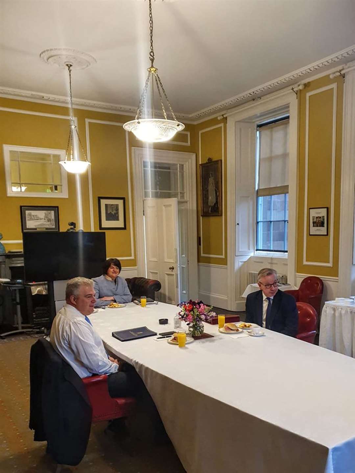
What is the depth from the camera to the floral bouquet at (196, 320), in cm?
241.6
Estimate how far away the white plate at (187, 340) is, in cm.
237.1
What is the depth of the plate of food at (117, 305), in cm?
365.2
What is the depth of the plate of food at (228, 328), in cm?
257.4
